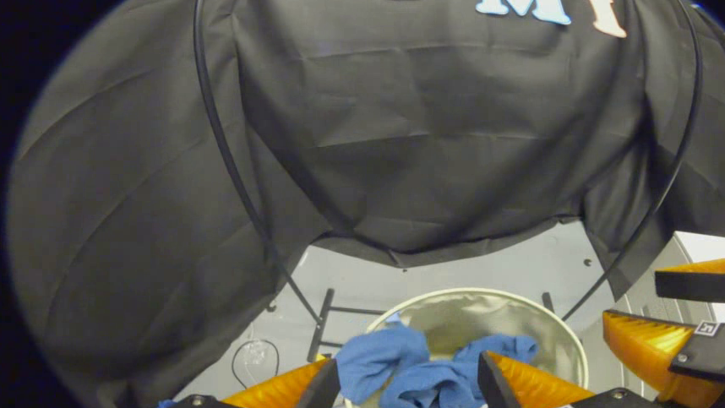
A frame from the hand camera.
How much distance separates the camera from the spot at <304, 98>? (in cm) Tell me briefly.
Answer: Estimated at 84.2 centimeters.
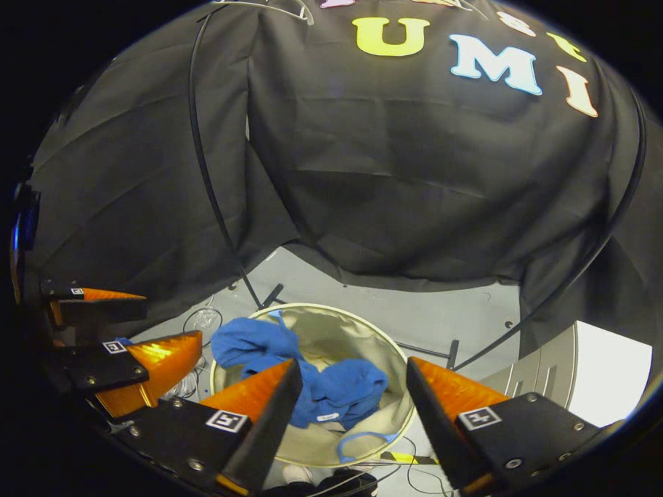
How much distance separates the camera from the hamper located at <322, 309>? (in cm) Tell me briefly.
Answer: Estimated at 58.5 centimeters.
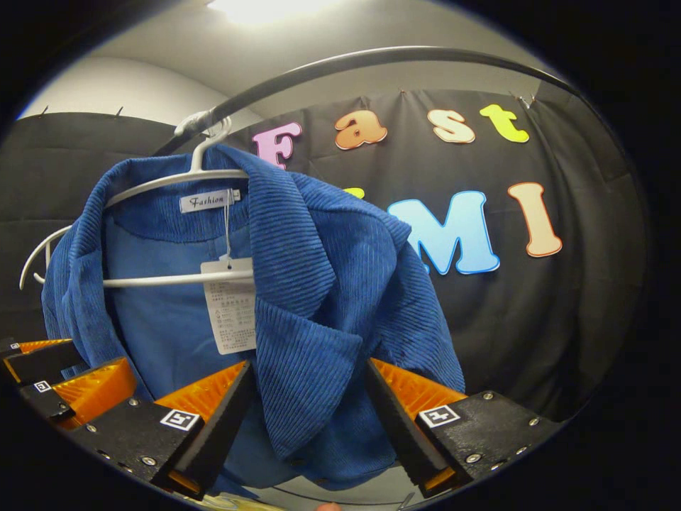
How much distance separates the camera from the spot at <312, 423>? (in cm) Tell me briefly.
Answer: Estimated at 13.0 centimeters.
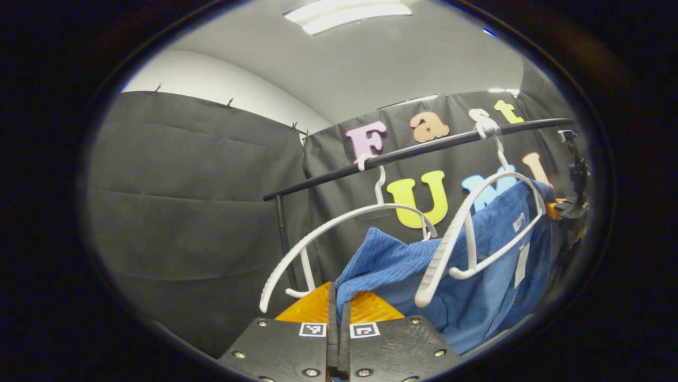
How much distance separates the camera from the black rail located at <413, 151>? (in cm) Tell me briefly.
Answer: Estimated at 23.2 centimeters.
